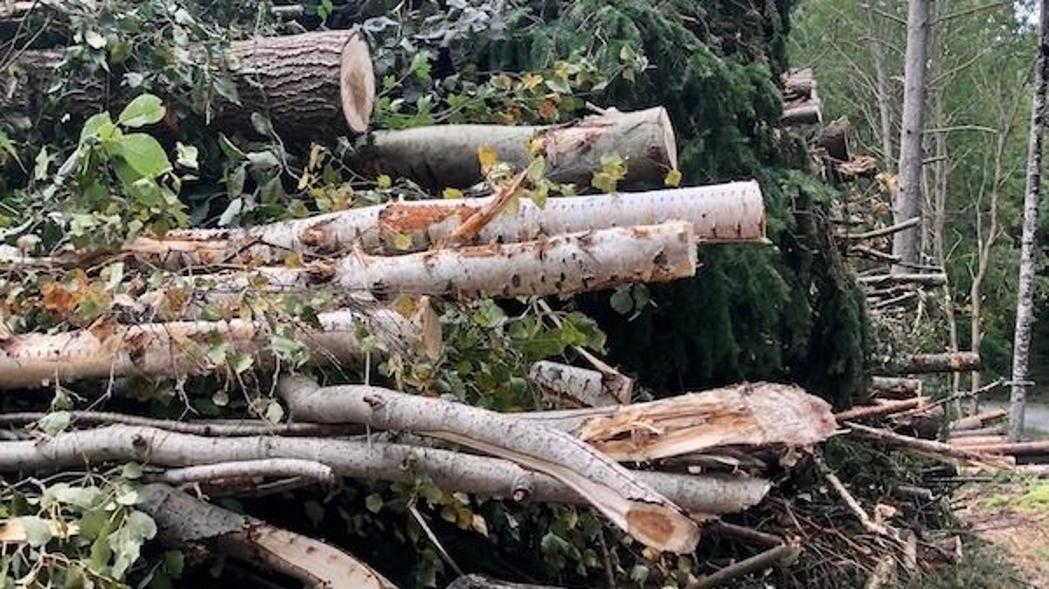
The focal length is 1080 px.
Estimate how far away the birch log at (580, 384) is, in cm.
320.1
